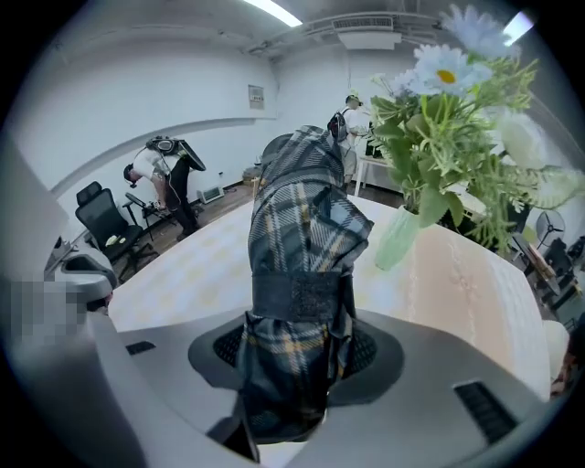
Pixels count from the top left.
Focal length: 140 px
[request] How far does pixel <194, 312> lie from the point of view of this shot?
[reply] 16.4 cm
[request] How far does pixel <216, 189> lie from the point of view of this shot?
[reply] 226.2 cm
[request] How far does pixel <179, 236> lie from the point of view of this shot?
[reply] 153.6 cm
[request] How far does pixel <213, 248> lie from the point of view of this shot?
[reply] 27.3 cm
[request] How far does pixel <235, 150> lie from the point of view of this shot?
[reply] 237.2 cm
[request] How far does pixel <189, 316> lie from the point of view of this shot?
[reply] 15.7 cm
